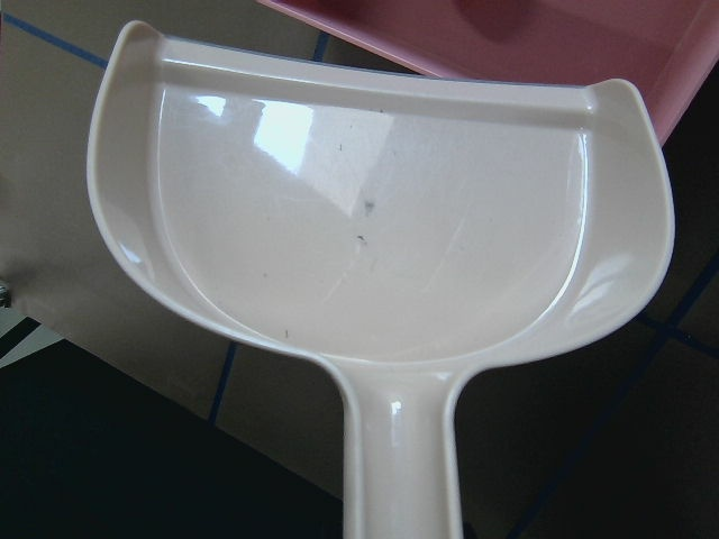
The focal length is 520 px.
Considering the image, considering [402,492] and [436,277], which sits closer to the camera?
[402,492]

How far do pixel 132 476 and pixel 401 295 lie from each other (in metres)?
0.575

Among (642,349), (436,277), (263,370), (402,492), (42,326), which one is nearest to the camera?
(402,492)

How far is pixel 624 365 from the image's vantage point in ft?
1.588

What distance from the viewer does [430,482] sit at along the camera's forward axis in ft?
0.443

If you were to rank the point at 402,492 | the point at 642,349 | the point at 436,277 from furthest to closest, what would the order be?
the point at 642,349 > the point at 436,277 > the point at 402,492

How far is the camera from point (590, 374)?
498 mm

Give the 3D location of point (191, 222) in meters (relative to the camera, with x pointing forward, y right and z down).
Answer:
(0.216, -0.070, -0.021)

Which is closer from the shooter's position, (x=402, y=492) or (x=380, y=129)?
(x=402, y=492)

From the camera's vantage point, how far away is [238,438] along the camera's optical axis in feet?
2.269

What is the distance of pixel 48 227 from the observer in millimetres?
687

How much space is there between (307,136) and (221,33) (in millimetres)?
355

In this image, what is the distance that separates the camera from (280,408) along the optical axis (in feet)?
2.125

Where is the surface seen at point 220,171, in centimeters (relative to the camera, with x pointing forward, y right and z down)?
(22.6, -6.0, -4.4)

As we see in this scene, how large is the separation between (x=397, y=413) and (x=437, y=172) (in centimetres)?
12.6

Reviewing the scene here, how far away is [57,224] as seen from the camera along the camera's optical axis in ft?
2.230

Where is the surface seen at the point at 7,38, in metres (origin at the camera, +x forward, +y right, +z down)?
(0.612, -0.417, -0.277)

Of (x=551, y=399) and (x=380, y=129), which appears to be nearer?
(x=380, y=129)

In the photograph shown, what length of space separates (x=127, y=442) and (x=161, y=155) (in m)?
0.569

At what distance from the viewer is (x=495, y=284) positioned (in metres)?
0.219

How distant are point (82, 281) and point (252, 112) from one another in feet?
1.874

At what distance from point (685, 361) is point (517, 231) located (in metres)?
0.339

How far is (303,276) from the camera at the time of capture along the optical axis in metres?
0.216
